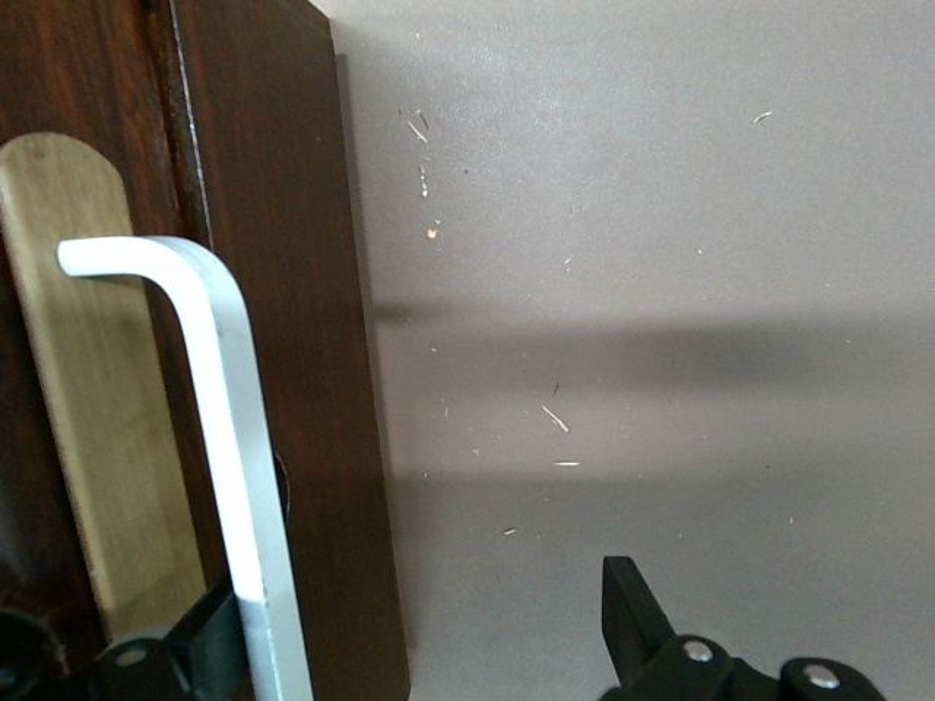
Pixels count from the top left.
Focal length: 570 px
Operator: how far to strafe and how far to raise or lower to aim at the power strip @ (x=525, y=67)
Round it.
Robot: not in view
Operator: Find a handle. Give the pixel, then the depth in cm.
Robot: (x=233, y=438), 11 centimeters
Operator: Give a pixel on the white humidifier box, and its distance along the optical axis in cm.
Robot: not visible
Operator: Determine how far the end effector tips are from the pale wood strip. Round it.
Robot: about 10 centimeters
